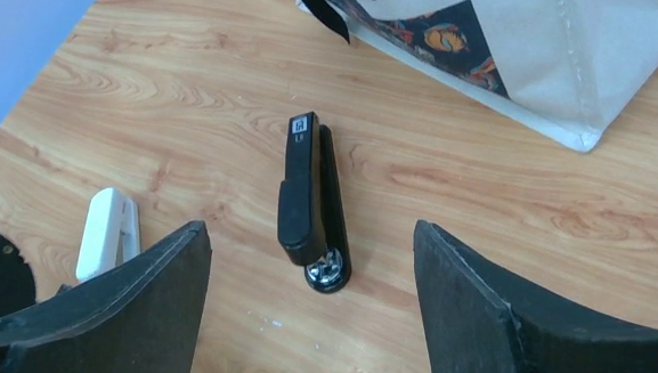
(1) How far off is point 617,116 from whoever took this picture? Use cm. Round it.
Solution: 36
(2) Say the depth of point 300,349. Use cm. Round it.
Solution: 36
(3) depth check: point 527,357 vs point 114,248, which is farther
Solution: point 114,248
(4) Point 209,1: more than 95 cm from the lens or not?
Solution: No
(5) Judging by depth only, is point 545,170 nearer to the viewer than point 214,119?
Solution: Yes
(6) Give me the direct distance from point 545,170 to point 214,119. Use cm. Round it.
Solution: 32
